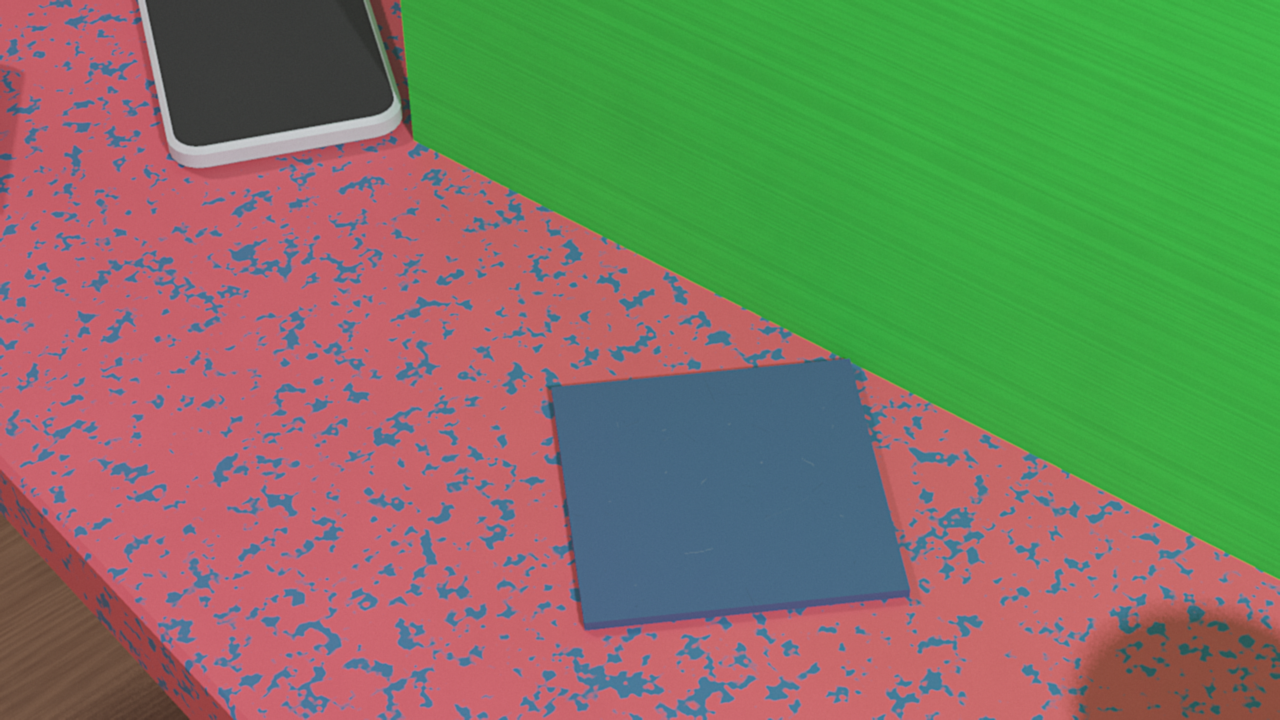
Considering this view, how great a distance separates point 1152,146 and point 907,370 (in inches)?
4.85

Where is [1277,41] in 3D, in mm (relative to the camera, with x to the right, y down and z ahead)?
(137, -68, 523)

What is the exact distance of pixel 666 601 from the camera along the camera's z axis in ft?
2.02

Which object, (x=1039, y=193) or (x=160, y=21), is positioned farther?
(x=160, y=21)

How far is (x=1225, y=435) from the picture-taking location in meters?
0.60

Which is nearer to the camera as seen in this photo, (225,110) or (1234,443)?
(1234,443)

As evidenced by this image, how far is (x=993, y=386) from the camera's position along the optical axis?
0.65 meters

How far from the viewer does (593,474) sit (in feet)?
2.12

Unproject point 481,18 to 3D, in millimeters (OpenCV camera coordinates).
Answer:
(-45, -97, 690)

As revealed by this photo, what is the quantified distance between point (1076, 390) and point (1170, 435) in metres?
0.03

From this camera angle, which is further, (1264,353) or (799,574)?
(799,574)

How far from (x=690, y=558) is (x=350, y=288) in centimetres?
14.2

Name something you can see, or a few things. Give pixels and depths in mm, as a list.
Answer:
- tile (724, 495): 639 mm

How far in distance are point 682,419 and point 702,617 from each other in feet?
0.22

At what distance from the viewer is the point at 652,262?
2.320ft

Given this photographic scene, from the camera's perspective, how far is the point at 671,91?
2.156 ft

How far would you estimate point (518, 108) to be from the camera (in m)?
0.70

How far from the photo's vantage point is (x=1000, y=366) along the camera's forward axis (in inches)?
25.20
